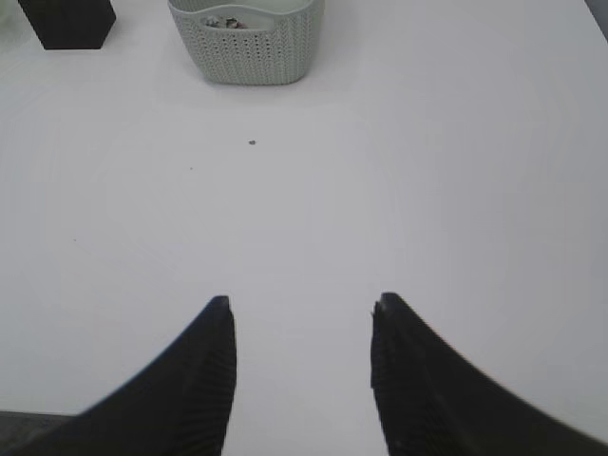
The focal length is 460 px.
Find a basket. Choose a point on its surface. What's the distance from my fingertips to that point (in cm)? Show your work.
Where the fingertips would meet: at (301, 307), depth ≈ 12.1 cm
Basket: at (249, 39), depth ≈ 45.4 cm
Forward = object depth − fingertip depth = 45.4 − 12.1 = 33.3 cm
Right of the fingertips ≈ -5.4 cm
Down from the fingertips ≈ -19.1 cm
Distance = √(forward² + right² + down²) = √(33.3² + (-5.4)² + (-19.1)²) = 38.8 cm
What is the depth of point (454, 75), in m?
0.501
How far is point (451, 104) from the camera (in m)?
0.475
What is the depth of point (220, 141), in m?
0.463
